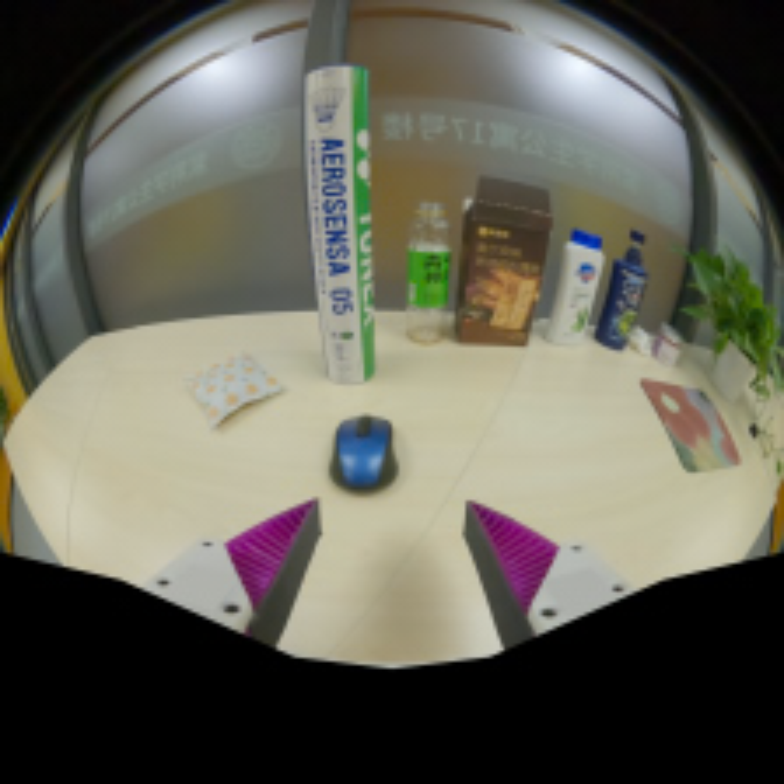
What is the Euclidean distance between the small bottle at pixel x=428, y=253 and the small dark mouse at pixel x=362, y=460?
Approx. 28cm.

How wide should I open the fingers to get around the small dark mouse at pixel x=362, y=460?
Approx. 5cm.

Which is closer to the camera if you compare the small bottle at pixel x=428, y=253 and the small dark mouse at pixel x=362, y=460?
The small dark mouse.

